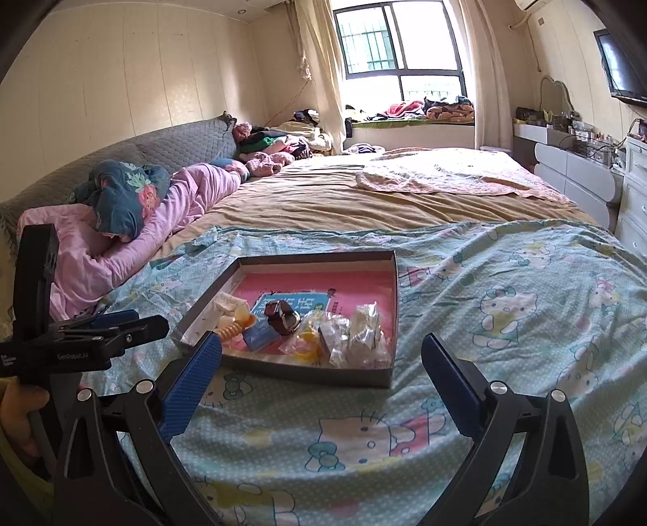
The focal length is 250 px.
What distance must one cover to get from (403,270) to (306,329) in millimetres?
193

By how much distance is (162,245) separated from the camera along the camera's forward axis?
812mm

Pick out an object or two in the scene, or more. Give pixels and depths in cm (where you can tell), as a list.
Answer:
- orange ribbed hair clip (231, 333): 29.5 cm
- shallow dark box (307, 370): 23.7 cm
- brown watch (283, 318)
- blue floral pillow (121, 194): 53.2 cm

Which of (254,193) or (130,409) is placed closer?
(130,409)

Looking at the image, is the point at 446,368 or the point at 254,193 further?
the point at 254,193

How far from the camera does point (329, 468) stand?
16.4cm

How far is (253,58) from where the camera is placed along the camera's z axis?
2.294m

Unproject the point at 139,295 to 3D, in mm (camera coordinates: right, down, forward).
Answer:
(-445, 72, 486)

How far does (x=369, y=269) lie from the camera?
41.6cm

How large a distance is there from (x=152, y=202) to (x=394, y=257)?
77.5 cm

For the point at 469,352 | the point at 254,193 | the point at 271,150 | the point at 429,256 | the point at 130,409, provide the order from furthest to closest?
the point at 271,150 > the point at 254,193 > the point at 429,256 > the point at 469,352 > the point at 130,409

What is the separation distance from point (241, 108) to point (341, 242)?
2.631 meters

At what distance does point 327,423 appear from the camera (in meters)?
0.207

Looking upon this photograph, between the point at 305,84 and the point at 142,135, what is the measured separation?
1.933 m

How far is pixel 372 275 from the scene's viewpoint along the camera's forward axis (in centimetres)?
40.6

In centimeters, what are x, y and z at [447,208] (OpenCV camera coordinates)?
(33.1, -15.2, 58.0)

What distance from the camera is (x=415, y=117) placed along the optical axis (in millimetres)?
2310

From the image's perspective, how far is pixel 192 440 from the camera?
192 mm
